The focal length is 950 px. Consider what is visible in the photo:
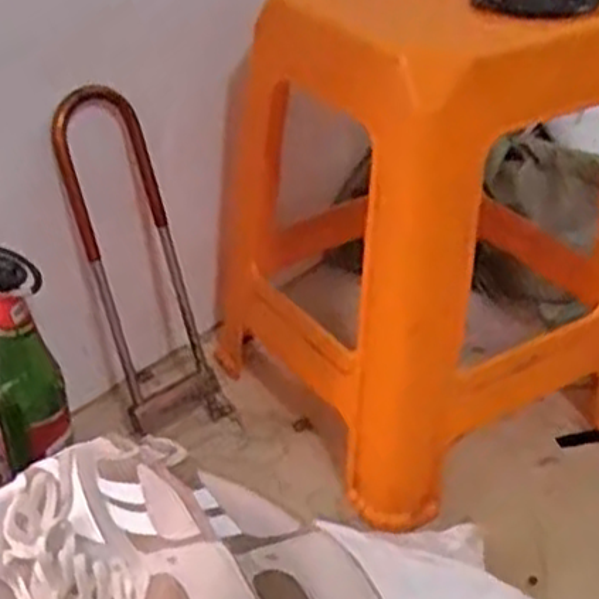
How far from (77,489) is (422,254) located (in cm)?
38.0

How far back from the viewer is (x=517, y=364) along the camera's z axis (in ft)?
3.171

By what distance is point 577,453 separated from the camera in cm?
106.2

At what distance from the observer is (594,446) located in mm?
1059

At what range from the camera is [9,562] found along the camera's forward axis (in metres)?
0.674

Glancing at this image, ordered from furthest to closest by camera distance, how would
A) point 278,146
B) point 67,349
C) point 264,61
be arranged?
1. point 67,349
2. point 278,146
3. point 264,61

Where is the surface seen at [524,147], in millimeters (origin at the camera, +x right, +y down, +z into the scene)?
(300, -202, 1286)

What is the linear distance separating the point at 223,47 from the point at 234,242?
9.38 inches

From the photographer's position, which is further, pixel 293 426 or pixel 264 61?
pixel 293 426

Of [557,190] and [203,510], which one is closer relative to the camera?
[203,510]

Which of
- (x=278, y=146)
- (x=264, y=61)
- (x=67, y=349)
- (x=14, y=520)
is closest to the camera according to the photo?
(x=14, y=520)

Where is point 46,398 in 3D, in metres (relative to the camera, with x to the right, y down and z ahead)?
(-0.240, 0.094, 0.891)

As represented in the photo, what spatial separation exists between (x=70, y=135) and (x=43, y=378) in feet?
0.840

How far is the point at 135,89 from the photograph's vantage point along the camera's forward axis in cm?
99.5

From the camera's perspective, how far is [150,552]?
620 mm

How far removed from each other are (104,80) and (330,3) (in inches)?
9.45

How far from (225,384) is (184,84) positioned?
338mm

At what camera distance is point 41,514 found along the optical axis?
0.644 metres

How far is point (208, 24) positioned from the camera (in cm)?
100.2

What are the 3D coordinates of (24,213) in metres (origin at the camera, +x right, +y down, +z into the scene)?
(-0.306, -0.096, 1.055)

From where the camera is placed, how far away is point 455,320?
91.5cm

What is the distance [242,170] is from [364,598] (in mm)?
632

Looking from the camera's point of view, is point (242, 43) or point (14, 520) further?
point (242, 43)
